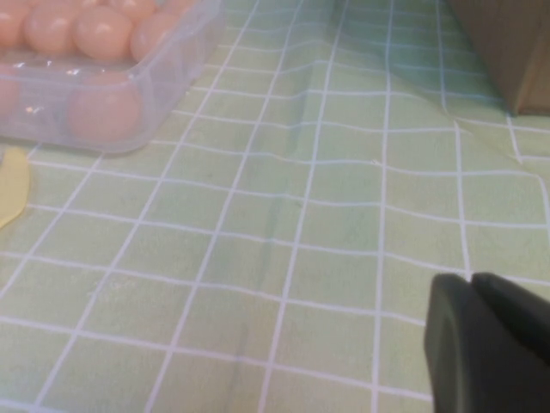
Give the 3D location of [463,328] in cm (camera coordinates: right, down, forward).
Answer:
(3.3, 2.0, 9.0)

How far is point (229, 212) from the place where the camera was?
0.310 metres

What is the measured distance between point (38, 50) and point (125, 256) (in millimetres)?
217

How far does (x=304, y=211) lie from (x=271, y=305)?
71 millimetres

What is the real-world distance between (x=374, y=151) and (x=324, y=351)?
0.154 m

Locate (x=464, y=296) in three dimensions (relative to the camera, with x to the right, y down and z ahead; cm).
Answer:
(3.8, 1.6, 10.1)

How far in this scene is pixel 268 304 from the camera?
26.2 centimetres

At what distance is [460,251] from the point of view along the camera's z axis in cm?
28.5

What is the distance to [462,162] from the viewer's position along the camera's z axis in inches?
13.23

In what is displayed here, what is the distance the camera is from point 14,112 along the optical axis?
33.8 centimetres

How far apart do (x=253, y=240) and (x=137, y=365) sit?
0.304 feet

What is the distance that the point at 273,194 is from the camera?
1.053 feet

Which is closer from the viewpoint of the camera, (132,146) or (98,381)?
(98,381)

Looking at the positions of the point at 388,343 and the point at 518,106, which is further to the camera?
the point at 518,106

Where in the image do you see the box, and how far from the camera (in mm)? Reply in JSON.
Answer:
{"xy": [185, 52], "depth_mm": 370}

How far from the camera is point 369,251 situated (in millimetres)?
286

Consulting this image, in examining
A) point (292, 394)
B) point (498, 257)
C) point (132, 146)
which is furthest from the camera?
point (132, 146)

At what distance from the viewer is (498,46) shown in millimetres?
408
